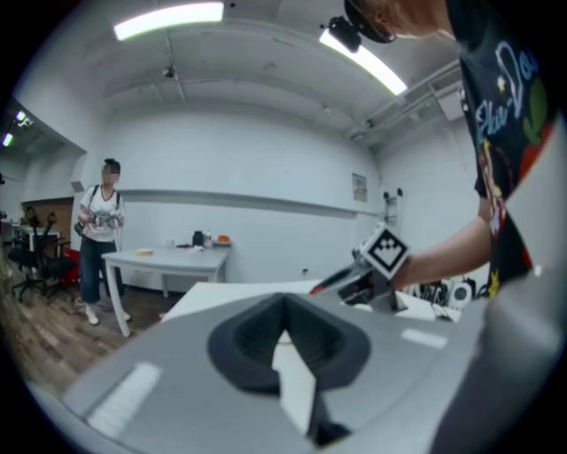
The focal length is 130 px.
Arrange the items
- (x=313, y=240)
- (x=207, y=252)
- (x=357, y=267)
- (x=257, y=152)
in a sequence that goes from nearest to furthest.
(x=357, y=267) < (x=207, y=252) < (x=257, y=152) < (x=313, y=240)

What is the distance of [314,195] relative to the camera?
2040 millimetres

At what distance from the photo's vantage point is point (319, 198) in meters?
2.070

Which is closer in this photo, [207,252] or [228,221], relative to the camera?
[207,252]

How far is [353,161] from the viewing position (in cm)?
234.9

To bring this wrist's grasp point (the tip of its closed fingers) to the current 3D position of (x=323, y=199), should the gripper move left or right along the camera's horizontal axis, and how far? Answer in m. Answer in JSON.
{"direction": "right", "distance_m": 0.623}

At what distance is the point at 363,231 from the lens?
2445 mm

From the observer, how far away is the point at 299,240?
206.1 centimetres

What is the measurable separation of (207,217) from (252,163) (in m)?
0.971

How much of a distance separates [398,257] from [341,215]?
2.329 metres

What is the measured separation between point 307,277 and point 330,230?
34.65 inches

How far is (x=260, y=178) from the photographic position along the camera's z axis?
1.787m

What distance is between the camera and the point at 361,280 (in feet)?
0.655

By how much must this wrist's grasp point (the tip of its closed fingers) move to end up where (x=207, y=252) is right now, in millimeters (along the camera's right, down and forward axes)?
(-805, 217, 1150)

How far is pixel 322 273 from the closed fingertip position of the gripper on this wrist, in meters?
2.318

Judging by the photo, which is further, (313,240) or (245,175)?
(313,240)

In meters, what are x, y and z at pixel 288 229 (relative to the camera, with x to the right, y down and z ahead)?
(0.053, 0.045, 2.011)

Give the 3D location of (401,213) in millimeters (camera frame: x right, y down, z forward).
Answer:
(2210, -246, 2050)

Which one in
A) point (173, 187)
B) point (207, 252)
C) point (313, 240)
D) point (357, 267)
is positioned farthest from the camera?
point (313, 240)

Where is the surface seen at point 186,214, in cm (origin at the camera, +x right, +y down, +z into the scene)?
(-134.7, -16.6, 158.9)

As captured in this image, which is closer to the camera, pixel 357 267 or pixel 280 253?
pixel 357 267

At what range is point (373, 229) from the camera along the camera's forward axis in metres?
2.525

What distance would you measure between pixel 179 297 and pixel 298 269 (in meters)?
1.827

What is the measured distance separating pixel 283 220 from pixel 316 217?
0.567 meters

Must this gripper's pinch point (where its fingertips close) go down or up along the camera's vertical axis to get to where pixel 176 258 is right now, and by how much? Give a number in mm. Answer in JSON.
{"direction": "down", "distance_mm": 205}

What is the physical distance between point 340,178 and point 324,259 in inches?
57.38

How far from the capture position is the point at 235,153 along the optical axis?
168.1 centimetres
